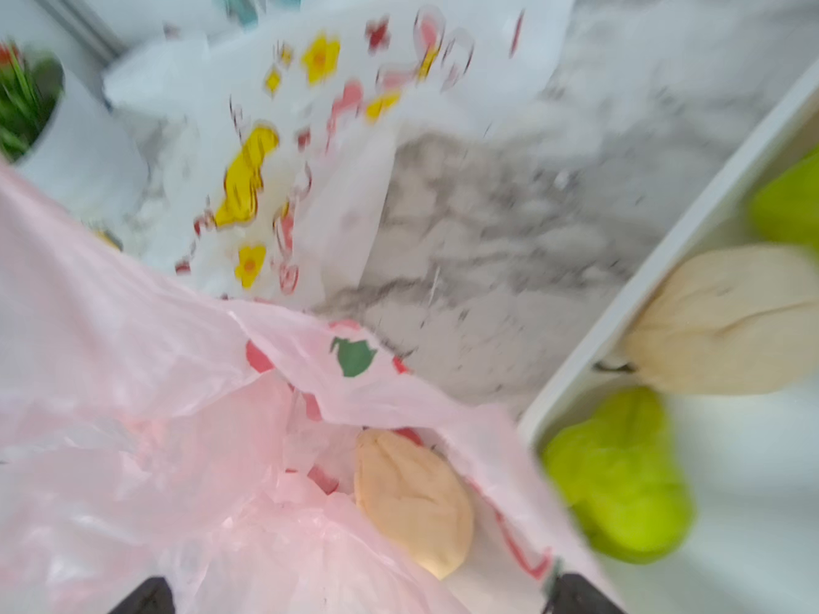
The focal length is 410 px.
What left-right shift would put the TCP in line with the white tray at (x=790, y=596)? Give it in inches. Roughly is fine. 9 right
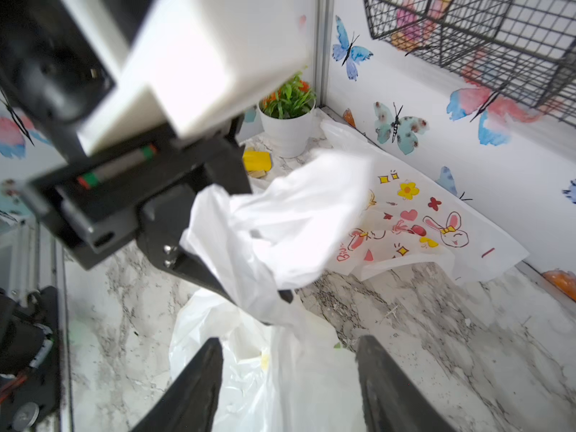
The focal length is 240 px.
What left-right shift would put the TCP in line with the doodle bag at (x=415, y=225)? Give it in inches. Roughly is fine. 8 right
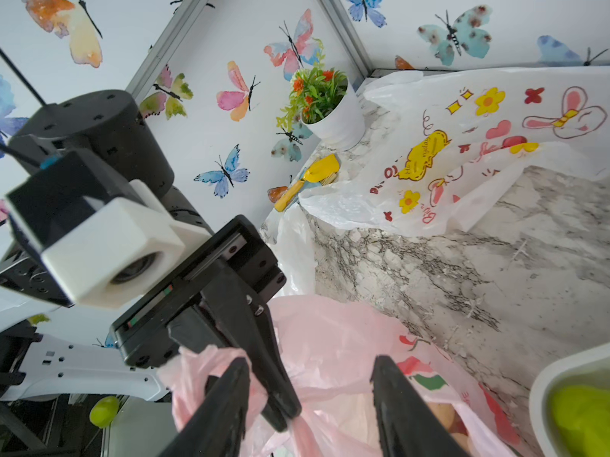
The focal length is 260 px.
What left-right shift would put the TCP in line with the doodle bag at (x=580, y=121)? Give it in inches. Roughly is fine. 13 right
